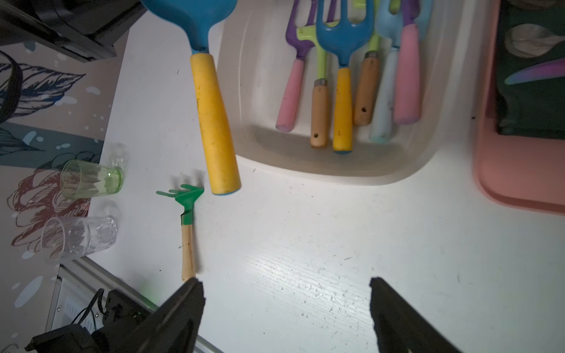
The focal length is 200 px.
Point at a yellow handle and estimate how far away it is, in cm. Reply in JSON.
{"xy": [222, 171], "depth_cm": 14.2}
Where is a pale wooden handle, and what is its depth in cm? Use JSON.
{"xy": [320, 104], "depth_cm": 27.2}
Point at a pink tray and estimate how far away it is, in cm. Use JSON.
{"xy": [509, 168], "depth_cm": 21.8}
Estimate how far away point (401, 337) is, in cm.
7.0
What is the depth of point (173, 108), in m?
0.413
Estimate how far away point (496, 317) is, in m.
0.214
